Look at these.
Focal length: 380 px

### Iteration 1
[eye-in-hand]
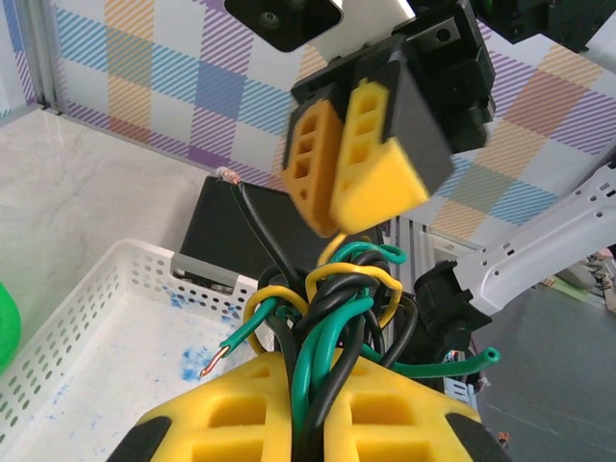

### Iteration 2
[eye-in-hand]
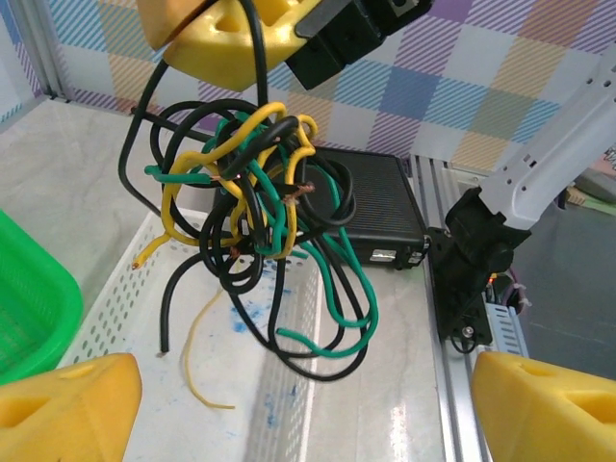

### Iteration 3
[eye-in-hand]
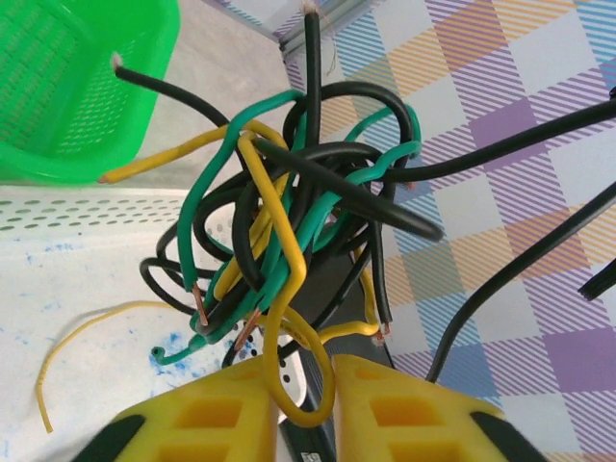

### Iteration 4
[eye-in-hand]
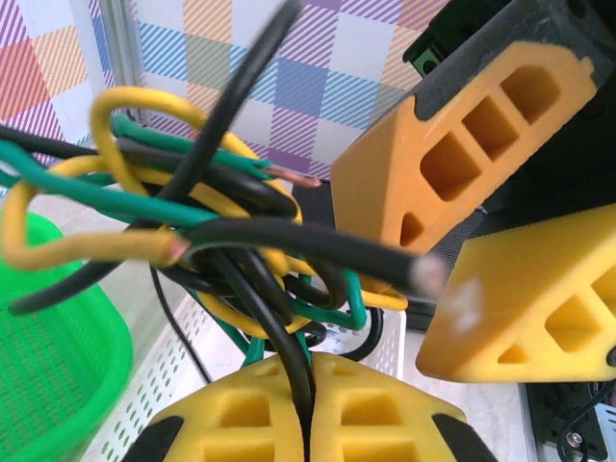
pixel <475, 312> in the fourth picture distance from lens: 9.1 centimetres
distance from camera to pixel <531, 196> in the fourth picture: 12.4 centimetres
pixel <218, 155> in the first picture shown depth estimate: 78.2 centimetres
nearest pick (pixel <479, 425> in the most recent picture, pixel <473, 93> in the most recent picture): pixel <473, 93> in the most recent picture
